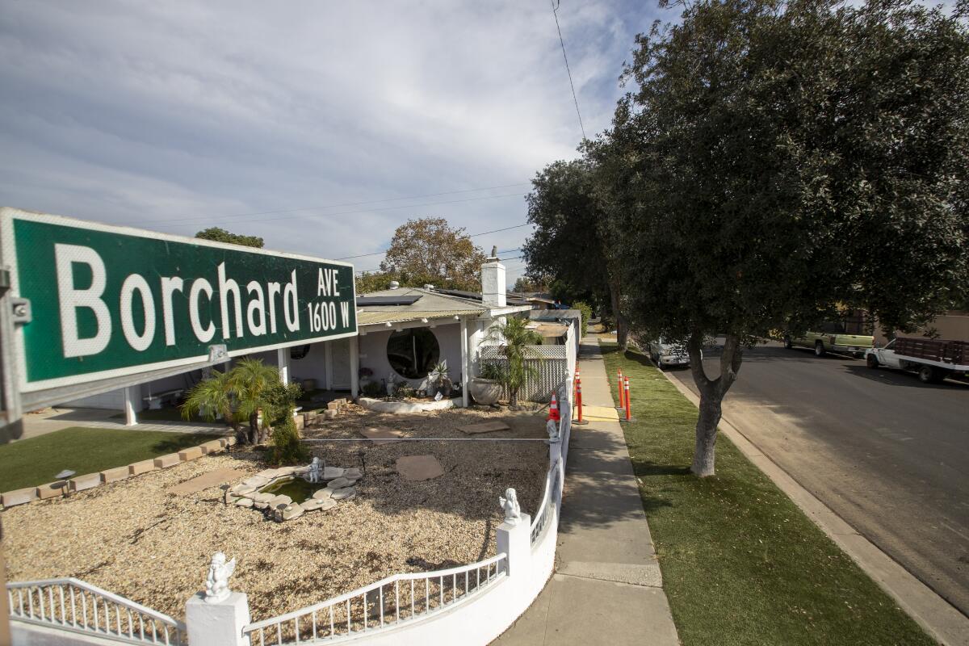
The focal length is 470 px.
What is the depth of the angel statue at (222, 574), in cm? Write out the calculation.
Edges: (222, 551), (211, 602)
Actual size ≈ 31.7 cm
Size in the image = √((222 − 211)² + (602 − 551)²) = 52 px
Distance = focal length × actual size ÷ size in the image = 470 × 31.7 ÷ 52 = 286.5 cm
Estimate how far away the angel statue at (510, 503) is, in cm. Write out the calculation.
Edges: (506, 488), (516, 522)
Actual size ≈ 30.9 cm
Size in the image = √((516 − 506)² + (522 − 488)²) = 35 px
Distance = focal length × actual size ÷ size in the image = 470 × 30.9 ÷ 35 = 414.9 cm
